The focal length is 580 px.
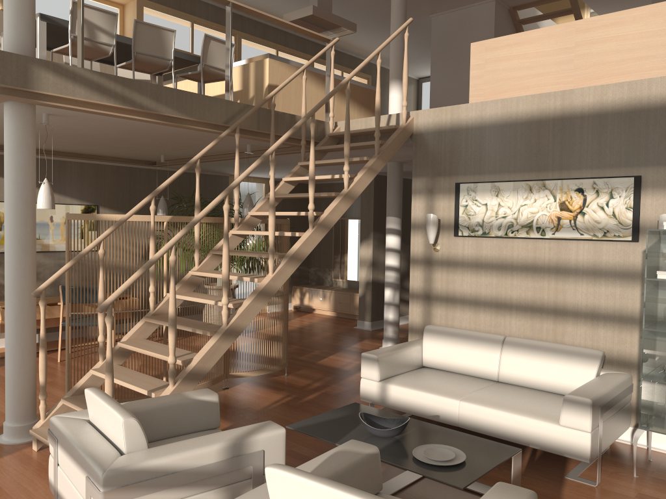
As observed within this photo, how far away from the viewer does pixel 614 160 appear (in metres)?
4.36

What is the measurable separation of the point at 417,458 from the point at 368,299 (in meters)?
5.66

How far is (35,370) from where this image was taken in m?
4.20

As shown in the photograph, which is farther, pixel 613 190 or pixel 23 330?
pixel 613 190

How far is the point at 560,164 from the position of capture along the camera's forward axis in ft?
15.2

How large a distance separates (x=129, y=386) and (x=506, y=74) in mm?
4018

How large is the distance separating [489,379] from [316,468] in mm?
2501

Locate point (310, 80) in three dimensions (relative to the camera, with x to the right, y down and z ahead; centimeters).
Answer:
(-29, -218, 743)

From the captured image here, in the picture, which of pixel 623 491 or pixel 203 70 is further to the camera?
pixel 203 70

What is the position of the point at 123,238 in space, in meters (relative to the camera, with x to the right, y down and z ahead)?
(-2.98, -0.16, 8.22)

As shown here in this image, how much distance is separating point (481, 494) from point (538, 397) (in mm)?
951

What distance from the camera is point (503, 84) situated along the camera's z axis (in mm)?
5141

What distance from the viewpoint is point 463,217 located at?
5.20 metres

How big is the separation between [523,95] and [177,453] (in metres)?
4.09

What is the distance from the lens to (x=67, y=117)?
16.4 ft

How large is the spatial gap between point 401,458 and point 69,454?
1701mm

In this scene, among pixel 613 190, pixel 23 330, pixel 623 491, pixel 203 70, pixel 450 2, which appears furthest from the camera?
pixel 450 2

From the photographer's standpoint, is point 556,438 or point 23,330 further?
point 23,330

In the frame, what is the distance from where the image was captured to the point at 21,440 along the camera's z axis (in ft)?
13.5

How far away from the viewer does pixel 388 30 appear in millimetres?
10359

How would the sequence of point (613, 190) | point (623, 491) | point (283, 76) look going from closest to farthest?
point (623, 491) → point (613, 190) → point (283, 76)

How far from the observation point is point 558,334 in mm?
4668

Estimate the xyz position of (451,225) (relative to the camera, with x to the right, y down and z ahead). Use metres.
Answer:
(1.08, -0.22, 5.30)
